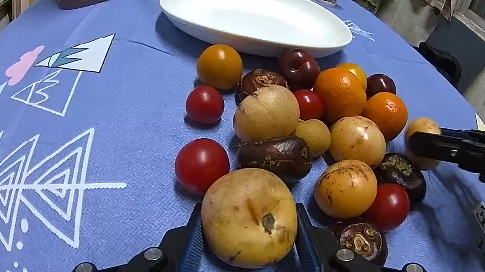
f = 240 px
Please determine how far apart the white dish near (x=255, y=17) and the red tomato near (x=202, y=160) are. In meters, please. Close to 0.28 m.
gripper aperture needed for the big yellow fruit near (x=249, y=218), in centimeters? Looks like 4 cm.
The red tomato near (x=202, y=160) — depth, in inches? Looks like 5 in.
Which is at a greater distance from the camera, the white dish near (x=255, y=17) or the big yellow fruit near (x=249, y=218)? The white dish is more distant.
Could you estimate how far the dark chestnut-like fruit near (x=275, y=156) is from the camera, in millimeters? It's roughly 132 mm from the lens.
